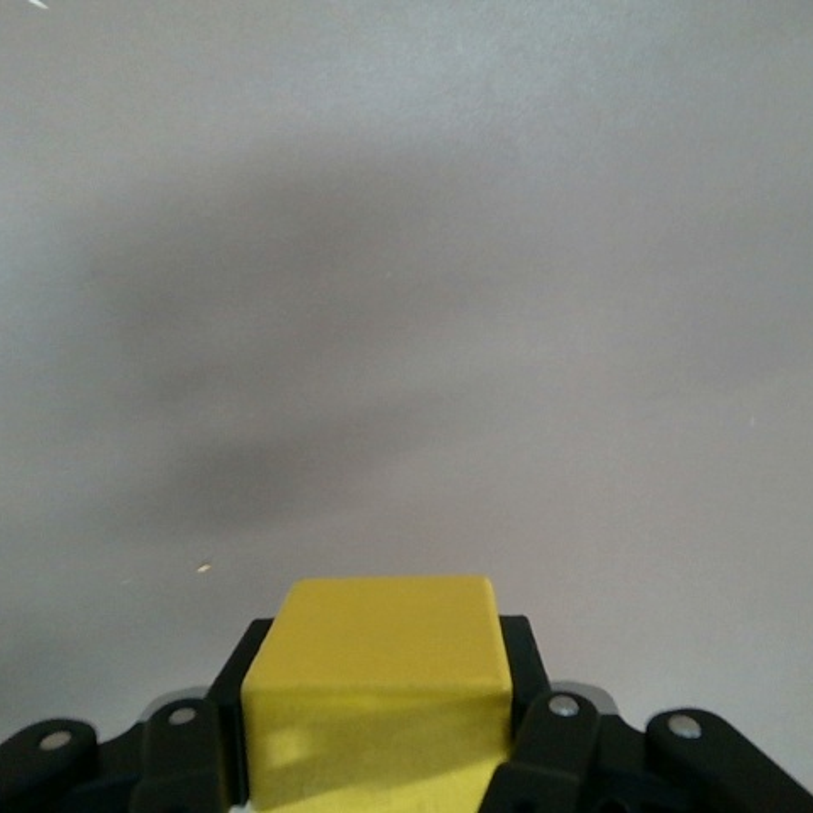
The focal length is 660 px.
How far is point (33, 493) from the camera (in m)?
0.348
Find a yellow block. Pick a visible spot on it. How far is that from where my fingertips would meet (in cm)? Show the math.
Where the fingertips would meet: pixel (389, 647), depth ≈ 16.4 cm
Yellow block: pixel (378, 690), depth ≈ 11.8 cm
Forward = object depth − fingertip depth = 11.8 − 16.4 = -4.6 cm
Right of the fingertips ≈ 0.1 cm
Down from the fingertips ≈ -0.9 cm
Straight-line distance = √(forward² + right² + down²) = √((-4.6)² + 0.1² + (-0.9)²) = 4.7 cm
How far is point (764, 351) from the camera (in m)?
0.338
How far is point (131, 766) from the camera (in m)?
0.107
